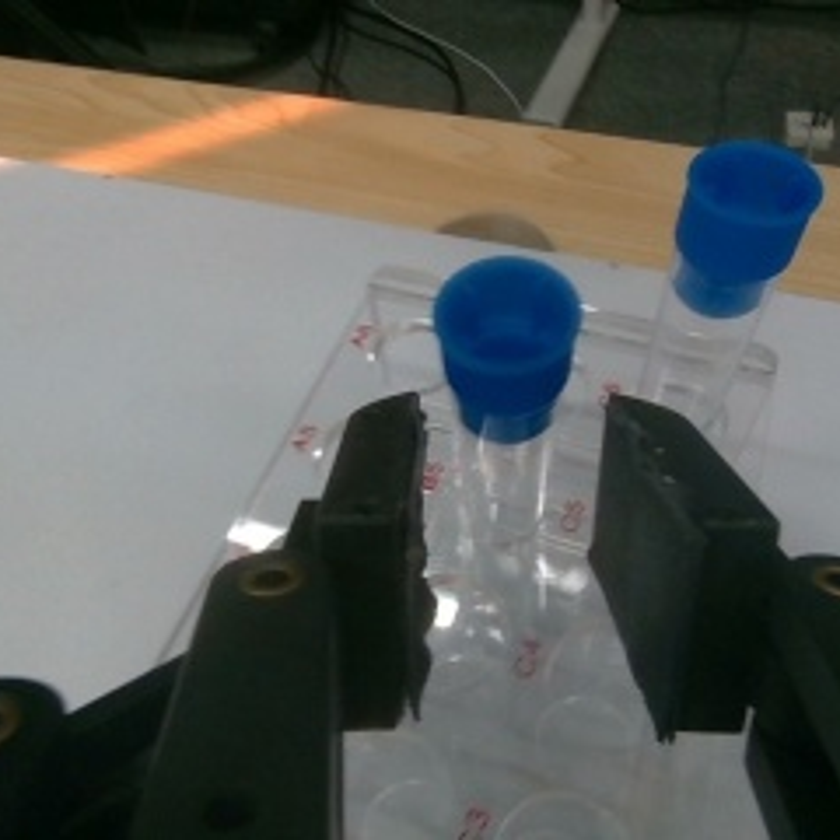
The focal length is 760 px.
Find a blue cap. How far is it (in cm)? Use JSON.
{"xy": [505, 309], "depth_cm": 7.2}
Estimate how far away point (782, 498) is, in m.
0.20
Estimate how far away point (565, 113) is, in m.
1.32
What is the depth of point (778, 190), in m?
0.09
